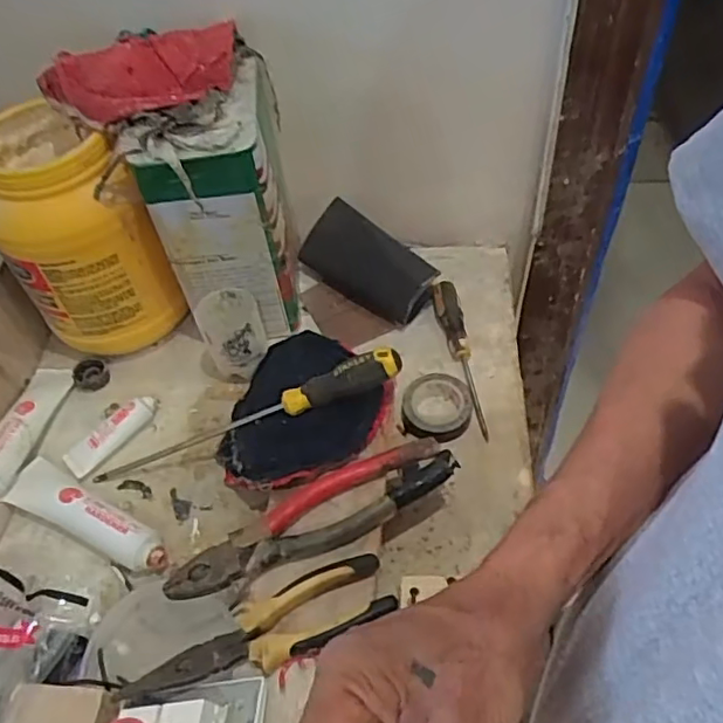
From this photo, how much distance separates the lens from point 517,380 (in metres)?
0.66

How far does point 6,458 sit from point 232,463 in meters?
0.20

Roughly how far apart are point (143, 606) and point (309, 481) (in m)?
0.16

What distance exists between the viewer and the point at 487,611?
0.29 metres

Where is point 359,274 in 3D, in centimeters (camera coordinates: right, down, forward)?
(-0.2, -9.2, 70.9)

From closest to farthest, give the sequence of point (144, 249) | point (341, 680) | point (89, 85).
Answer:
point (341, 680) < point (89, 85) < point (144, 249)

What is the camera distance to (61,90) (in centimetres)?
55.0

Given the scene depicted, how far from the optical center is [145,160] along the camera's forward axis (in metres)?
0.53

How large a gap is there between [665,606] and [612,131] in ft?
1.80

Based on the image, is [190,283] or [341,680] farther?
[190,283]

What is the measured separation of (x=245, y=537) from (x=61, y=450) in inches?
9.93

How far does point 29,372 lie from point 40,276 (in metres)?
0.13

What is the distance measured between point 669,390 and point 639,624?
0.490 feet

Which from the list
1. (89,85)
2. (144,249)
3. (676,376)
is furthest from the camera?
(144,249)

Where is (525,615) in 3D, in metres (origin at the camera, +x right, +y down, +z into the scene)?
(0.072, 0.112, 0.293)

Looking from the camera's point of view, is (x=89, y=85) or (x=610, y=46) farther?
(x=610, y=46)

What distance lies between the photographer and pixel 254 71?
1.997 ft

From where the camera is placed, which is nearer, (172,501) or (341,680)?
(341,680)

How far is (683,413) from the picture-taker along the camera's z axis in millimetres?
361

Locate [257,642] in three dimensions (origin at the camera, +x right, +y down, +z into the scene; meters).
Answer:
(-0.070, 0.189, 0.449)

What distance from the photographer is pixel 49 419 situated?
654 millimetres

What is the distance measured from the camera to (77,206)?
570 millimetres

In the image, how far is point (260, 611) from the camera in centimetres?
46.4
